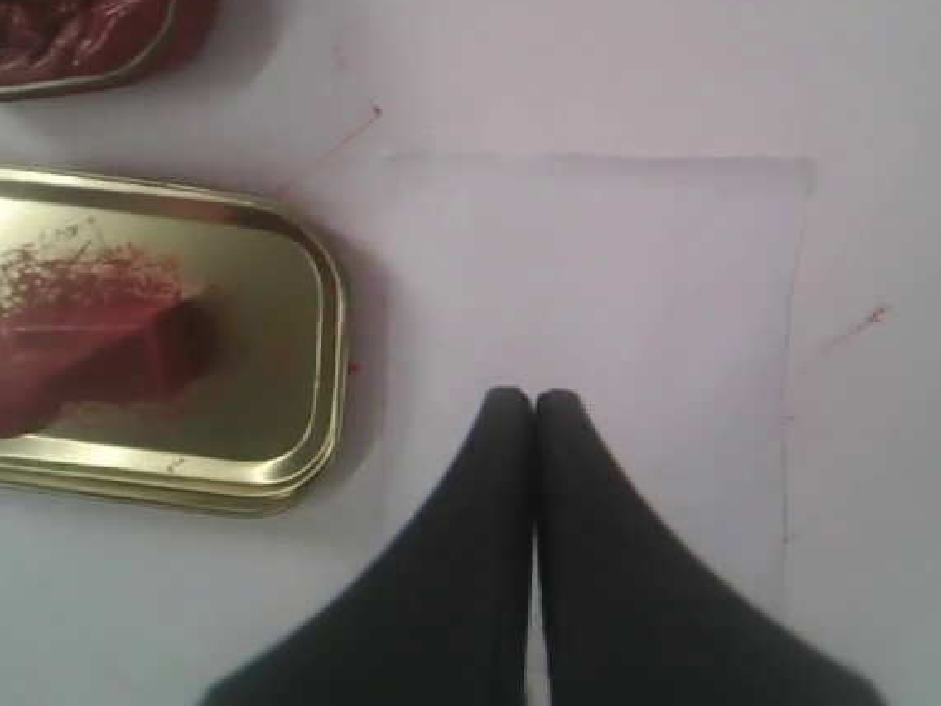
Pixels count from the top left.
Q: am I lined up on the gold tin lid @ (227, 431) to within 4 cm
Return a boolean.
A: False
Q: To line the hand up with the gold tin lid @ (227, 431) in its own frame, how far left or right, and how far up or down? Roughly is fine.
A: Left: 8 cm / down: 4 cm
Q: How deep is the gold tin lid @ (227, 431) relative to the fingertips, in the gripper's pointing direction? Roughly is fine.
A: 9 cm
